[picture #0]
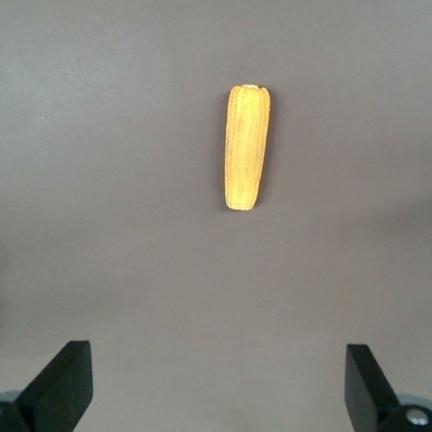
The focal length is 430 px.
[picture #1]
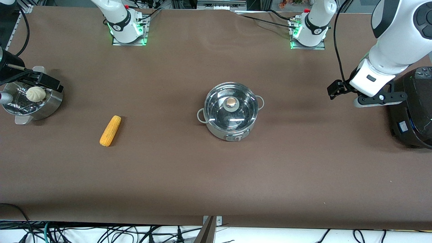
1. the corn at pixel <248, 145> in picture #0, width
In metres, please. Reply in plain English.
Approximately 0.049 m.
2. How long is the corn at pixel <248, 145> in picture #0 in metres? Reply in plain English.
Best guess, 0.155 m.
